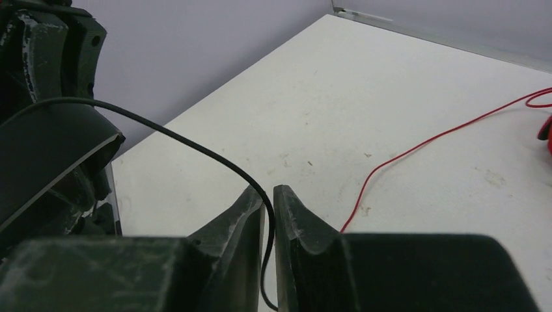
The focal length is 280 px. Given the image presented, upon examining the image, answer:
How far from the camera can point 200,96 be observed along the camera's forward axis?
774 millimetres

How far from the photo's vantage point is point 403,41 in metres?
0.593

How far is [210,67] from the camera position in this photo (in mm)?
744

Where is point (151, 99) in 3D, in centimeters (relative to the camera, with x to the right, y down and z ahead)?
(-30.9, -14.3, 71.4)

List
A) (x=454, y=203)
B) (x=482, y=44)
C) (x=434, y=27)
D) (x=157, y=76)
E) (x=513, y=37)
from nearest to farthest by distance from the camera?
(x=454, y=203) < (x=513, y=37) < (x=482, y=44) < (x=434, y=27) < (x=157, y=76)

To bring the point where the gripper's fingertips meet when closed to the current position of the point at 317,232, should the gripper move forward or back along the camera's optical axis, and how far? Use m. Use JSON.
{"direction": "back", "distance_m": 0.066}

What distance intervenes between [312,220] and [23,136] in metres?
0.108

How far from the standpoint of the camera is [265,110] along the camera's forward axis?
1.994 feet

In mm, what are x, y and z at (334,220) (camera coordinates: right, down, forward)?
(83, 89, 390)

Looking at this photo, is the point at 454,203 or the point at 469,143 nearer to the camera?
the point at 454,203

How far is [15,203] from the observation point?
0.095 metres

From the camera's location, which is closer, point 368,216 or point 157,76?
point 368,216

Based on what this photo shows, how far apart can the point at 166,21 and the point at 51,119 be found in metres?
0.621

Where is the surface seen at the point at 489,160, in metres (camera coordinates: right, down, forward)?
(0.282, 0.007, 0.365)

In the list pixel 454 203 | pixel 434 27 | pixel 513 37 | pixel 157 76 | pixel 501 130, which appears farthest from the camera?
pixel 157 76

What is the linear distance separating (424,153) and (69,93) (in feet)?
1.366

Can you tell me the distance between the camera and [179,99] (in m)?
0.750

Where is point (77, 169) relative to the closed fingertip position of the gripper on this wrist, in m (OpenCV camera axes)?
(-0.124, -0.009, 0.032)

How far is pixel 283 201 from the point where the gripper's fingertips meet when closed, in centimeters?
3.6

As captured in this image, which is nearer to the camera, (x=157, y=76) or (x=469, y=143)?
(x=469, y=143)

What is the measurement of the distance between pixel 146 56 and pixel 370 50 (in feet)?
1.676

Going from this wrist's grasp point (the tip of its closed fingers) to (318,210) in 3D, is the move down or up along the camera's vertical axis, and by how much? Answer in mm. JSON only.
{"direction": "down", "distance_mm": 61}

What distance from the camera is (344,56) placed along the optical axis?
63.5 centimetres

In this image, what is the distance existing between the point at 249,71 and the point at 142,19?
0.890 ft

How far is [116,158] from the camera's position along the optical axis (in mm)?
729

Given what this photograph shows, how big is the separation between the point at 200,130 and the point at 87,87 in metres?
0.465

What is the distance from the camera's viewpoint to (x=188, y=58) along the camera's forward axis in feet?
2.309
